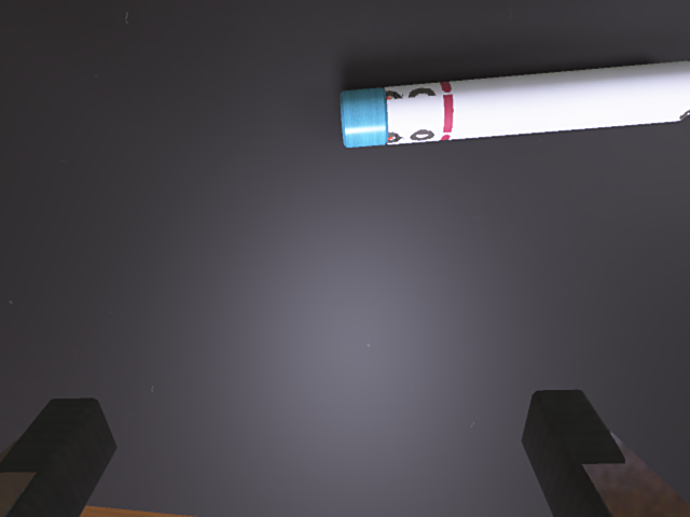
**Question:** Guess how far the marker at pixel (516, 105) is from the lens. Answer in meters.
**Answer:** I'd estimate 0.134 m.

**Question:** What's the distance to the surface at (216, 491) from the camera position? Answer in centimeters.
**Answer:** Looks like 23.9 cm.

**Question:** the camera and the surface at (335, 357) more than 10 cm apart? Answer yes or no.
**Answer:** Yes.

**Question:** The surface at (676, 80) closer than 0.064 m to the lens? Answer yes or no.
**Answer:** No.

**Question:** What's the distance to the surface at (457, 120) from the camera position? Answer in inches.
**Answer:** 5.4 in or so.

